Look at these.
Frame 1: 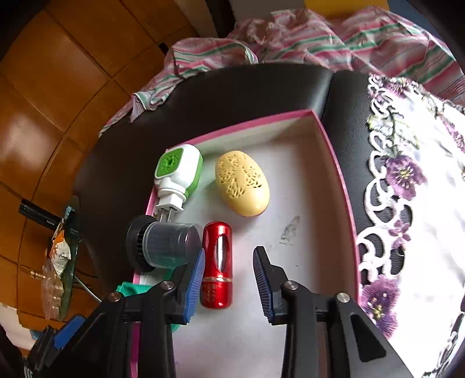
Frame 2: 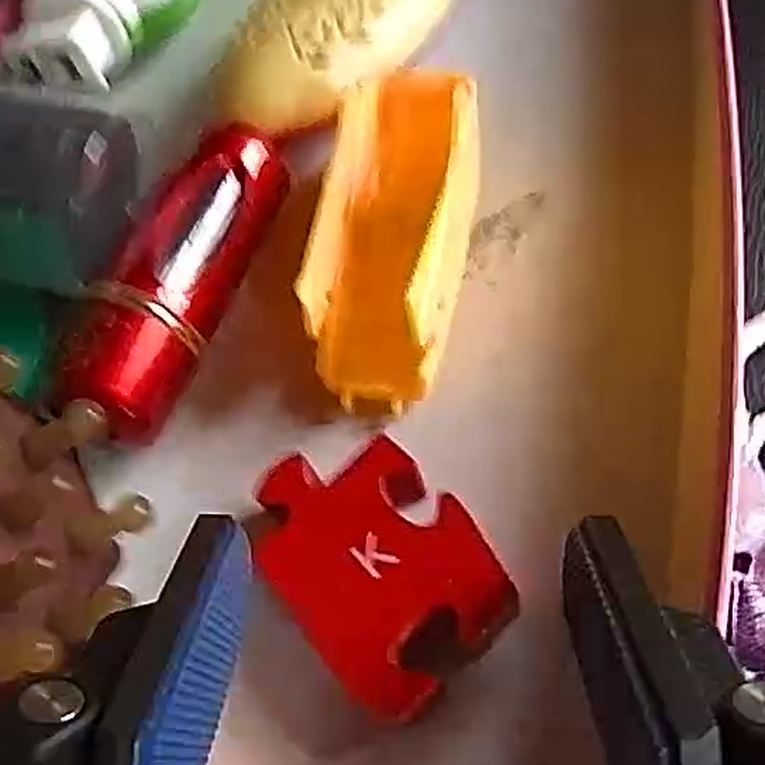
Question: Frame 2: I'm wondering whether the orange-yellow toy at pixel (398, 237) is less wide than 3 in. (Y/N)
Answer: Y

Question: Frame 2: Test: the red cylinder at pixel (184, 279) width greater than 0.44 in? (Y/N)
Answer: Y

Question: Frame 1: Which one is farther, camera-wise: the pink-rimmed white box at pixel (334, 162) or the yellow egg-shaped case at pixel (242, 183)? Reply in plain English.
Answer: The yellow egg-shaped case, by depth.

